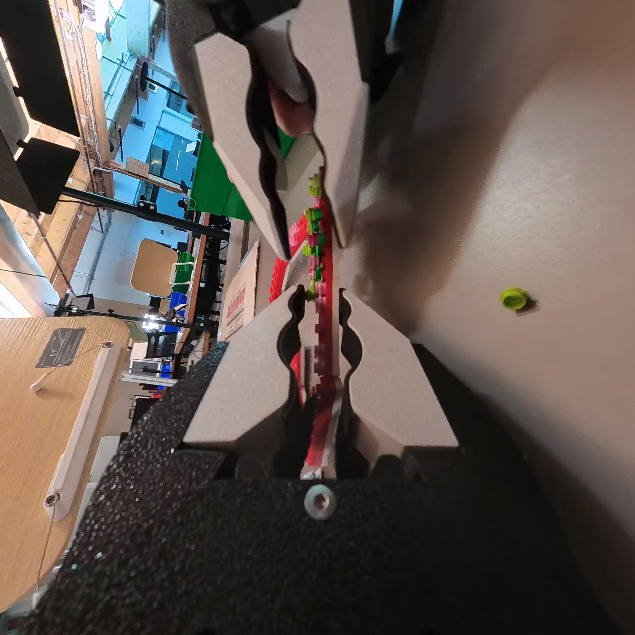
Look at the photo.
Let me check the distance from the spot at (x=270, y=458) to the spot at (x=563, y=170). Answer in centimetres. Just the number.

12.7

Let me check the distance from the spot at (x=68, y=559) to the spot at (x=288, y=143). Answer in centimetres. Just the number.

39.7

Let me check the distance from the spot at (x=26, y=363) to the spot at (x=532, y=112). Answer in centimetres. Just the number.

56.5

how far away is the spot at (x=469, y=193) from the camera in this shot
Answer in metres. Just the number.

0.113

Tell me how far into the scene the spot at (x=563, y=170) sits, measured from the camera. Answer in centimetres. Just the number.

8.6

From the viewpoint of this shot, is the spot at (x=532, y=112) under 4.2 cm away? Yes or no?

no

